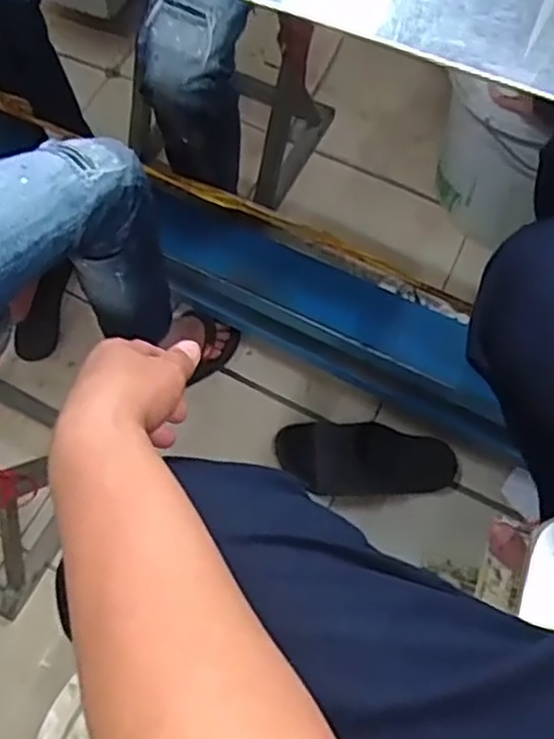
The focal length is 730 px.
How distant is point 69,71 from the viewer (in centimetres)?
152.3

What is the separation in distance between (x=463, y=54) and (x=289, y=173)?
2.894 ft

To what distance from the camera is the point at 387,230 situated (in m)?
1.57

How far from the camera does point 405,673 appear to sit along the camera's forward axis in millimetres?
357

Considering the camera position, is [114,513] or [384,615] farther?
[384,615]

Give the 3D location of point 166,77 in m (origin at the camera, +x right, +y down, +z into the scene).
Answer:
(-0.120, -0.318, 0.770)

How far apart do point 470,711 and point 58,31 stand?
64.11 inches

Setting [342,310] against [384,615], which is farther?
[342,310]

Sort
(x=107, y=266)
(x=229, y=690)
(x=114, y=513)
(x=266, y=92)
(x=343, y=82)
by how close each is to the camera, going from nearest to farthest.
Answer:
(x=229, y=690) < (x=114, y=513) < (x=107, y=266) < (x=343, y=82) < (x=266, y=92)

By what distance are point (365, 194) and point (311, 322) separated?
1.931 feet

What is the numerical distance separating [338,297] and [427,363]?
0.500 ft

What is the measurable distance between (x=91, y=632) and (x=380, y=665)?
0.459 ft

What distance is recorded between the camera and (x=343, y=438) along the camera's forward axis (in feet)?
3.74

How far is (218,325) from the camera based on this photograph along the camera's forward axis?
120.6 cm

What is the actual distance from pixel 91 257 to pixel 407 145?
1200 millimetres

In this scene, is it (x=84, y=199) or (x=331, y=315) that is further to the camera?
(x=331, y=315)

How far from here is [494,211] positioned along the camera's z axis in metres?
1.50

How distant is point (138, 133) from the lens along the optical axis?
4.265 feet

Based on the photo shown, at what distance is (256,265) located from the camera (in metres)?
1.03

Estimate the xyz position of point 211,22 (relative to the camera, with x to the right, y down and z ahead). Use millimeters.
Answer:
(-69, -370, 751)

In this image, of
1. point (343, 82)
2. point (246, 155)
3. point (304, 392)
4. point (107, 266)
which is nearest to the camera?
point (107, 266)

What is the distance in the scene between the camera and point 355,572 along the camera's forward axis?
1.305ft

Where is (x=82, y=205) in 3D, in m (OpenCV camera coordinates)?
(-0.182, -0.154, 0.669)
